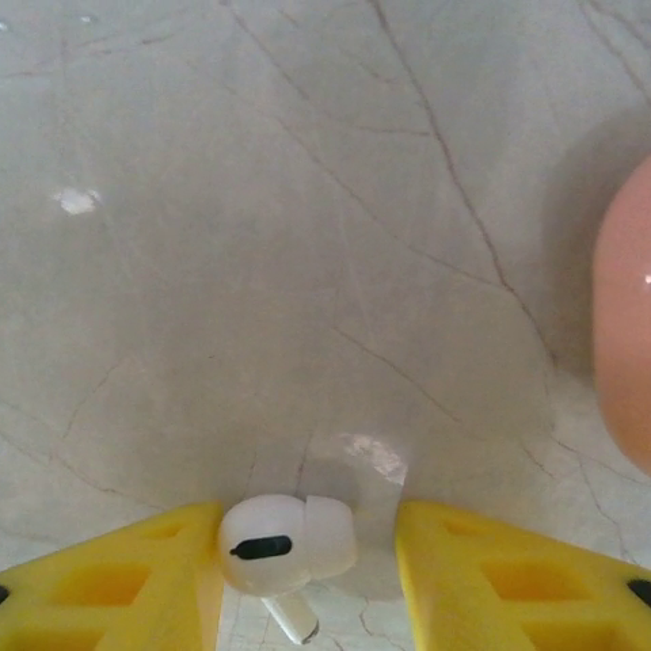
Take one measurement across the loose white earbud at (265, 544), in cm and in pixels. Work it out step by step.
Actual span ≈ 1.9 cm
Opposite edges: (222, 521), (326, 577)
Span in pixels = √((326 − 222)² + (577 − 521)²) = 118 px
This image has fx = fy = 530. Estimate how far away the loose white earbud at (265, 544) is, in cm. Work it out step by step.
Distance from the camera = focal length × actual span / span in pixels = 530 × 1.9 / 118 = 8.5 cm
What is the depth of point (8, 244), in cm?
7.8
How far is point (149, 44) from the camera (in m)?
0.064
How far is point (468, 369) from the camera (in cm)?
7.7
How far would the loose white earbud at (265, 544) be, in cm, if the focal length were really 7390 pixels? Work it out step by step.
Distance from the camera = focal length × actual span / span in pixels = 7390 × 1.9 / 118 = 119.0 cm
